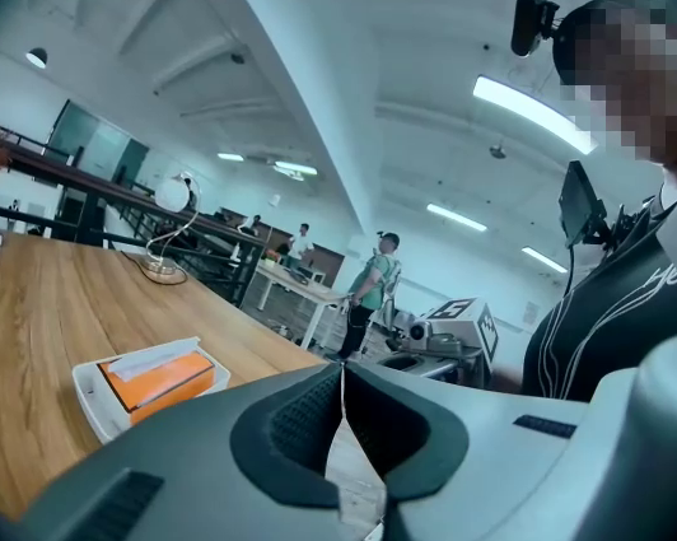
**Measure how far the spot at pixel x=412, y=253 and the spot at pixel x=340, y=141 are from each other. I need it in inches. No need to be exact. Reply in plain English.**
From the spot at pixel x=412, y=253 to the spot at pixel x=340, y=141 it is 145 in.

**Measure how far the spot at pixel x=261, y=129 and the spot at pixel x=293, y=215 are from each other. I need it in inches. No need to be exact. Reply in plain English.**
From the spot at pixel x=261, y=129 to the spot at pixel x=293, y=215 it is 103 in.

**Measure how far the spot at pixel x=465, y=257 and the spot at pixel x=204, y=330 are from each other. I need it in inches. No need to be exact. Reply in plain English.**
From the spot at pixel x=465, y=257 to the spot at pixel x=204, y=330 it is 225 in.

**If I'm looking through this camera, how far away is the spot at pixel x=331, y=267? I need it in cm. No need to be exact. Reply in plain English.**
The spot at pixel x=331, y=267 is at a depth of 566 cm.

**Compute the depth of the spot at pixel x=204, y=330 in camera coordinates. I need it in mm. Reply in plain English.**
From where the picture was taken, the spot at pixel x=204, y=330 is about 461 mm away.

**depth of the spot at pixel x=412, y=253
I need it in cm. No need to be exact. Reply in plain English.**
In this image, the depth of the spot at pixel x=412, y=253 is roughly 501 cm.

